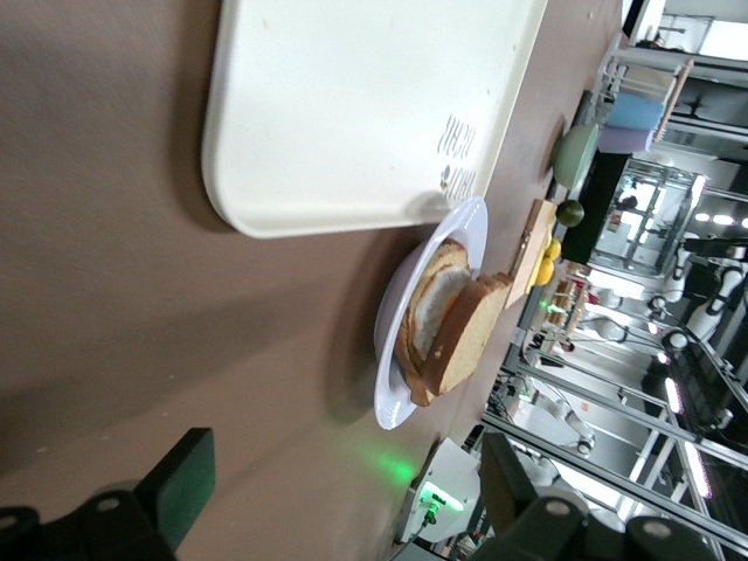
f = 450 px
In the camera on the hand, the plate @ [465, 224] is how much up or down from the gripper center line in inches? Just the number. Count down as positive.

-3.7

lateral offset of the egg slice @ [445, 285] from the gripper fingers in inches? Just the number. Count right as positive.

+2.7

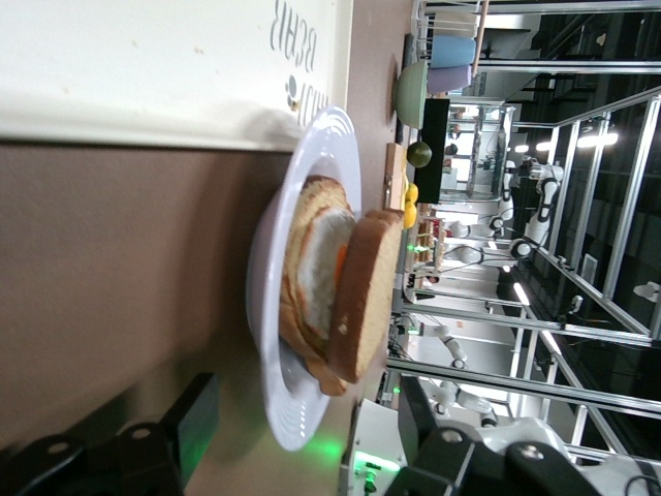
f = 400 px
In the camera on the hand, the plate @ [326, 150] is how much up or down from the gripper center line in inches? Just the number. Count down as positive.

-4.7

lateral offset of the plate @ [326, 150] from the gripper fingers in inches? Just the number. Positive means right.

+0.2

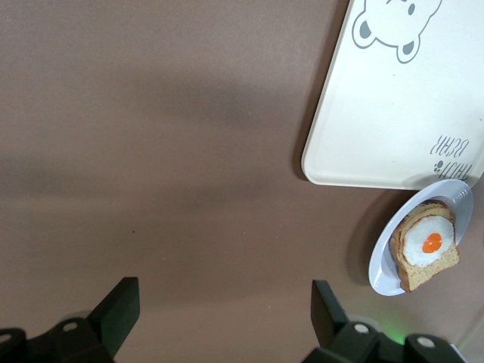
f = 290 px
In the camera on the hand, the plate @ [452, 192] is how much up or down from the gripper center line in inches? Just the number. Positive means down.

-1.0

lateral offset of the egg slice @ [427, 240] from the gripper fingers in inches? Just the number. Use signs: + is right.

+11.6

